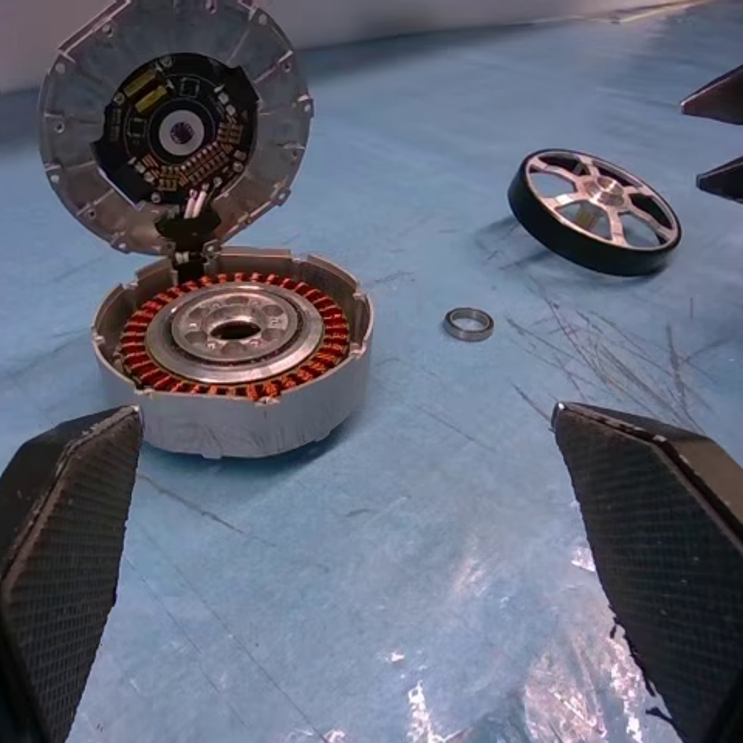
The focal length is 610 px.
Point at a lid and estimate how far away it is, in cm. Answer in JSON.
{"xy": [177, 101], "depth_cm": 19.9}
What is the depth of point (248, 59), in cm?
19.6
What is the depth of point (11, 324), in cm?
24.2
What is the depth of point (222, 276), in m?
0.232
